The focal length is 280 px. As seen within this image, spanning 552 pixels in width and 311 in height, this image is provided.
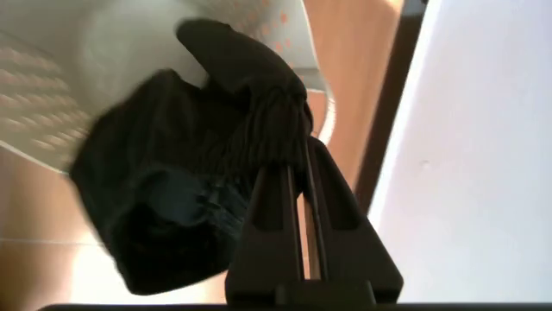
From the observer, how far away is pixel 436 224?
62.7 centimetres

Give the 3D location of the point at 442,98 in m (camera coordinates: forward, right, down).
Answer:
(0.676, 0.407, -0.139)

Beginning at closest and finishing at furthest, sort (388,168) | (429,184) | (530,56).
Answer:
(530,56) → (429,184) → (388,168)

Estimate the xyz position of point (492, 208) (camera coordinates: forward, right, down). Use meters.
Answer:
(0.525, 0.413, 0.102)

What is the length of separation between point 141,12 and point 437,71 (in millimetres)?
704

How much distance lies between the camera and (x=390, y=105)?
32.96 inches

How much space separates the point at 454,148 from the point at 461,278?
0.272m

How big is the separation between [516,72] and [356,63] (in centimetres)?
37.8

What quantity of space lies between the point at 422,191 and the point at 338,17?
51.5 cm

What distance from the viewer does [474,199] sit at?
1.830 feet

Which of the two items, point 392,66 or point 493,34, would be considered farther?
point 392,66

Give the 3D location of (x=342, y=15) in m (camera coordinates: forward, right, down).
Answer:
(0.781, 0.192, -0.392)

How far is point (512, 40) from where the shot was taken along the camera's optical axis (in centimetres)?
54.4

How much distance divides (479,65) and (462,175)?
0.242m

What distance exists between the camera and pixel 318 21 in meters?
0.765

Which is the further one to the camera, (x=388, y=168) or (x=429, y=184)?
(x=388, y=168)

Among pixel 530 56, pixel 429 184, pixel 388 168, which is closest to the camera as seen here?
pixel 530 56

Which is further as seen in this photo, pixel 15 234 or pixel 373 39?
pixel 373 39

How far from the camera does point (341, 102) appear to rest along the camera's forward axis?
809 mm

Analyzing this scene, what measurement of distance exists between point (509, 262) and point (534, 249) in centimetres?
4.7

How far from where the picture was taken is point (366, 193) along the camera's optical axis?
856mm

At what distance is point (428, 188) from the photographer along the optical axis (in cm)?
66.6

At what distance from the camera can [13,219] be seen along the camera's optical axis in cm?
59.3
